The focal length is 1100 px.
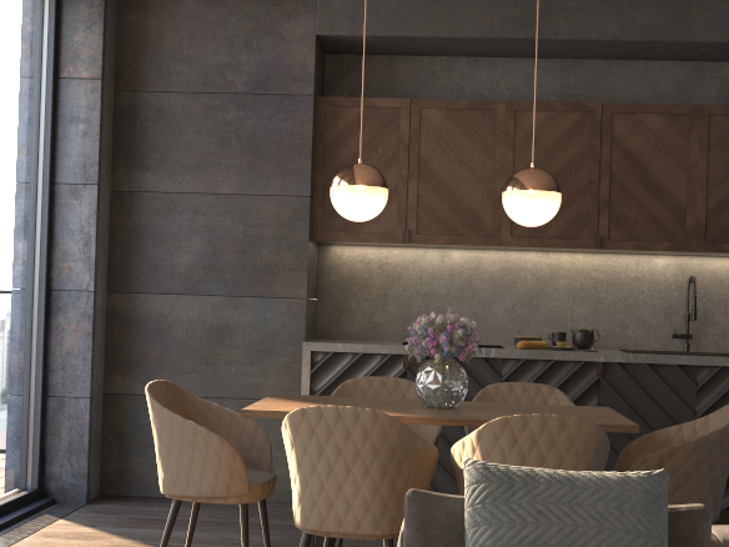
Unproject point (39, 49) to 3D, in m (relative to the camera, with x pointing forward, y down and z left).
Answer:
(6.11, -1.23, 1.79)

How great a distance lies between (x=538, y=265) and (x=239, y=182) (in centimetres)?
192

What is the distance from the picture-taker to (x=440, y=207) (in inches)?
259

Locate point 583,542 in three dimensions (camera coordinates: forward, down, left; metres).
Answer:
(2.61, 0.64, -0.52)

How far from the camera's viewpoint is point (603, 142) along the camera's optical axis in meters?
6.51

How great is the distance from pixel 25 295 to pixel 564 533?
413 centimetres

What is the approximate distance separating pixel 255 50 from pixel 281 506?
267 centimetres

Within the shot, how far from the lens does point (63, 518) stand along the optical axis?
5.78 meters

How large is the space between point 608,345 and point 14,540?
3641 mm

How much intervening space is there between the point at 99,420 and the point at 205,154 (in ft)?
5.53

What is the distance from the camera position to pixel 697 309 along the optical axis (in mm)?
6778

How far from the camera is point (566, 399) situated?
512 cm

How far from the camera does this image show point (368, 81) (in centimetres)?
697

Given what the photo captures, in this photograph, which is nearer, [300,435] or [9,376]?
[300,435]

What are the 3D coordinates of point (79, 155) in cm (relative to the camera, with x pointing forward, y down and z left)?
(626, -66, 161)

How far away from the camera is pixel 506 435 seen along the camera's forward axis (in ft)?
11.8

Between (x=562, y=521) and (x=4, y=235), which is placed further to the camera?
(x=4, y=235)

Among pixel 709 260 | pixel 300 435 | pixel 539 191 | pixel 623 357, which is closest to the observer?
pixel 300 435

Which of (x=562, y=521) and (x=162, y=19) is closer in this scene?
(x=562, y=521)

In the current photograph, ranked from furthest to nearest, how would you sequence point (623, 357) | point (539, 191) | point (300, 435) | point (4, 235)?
1. point (623, 357)
2. point (4, 235)
3. point (539, 191)
4. point (300, 435)

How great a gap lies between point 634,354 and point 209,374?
2466mm

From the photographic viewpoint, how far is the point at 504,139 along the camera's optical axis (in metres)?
6.55

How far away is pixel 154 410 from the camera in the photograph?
4.33 meters
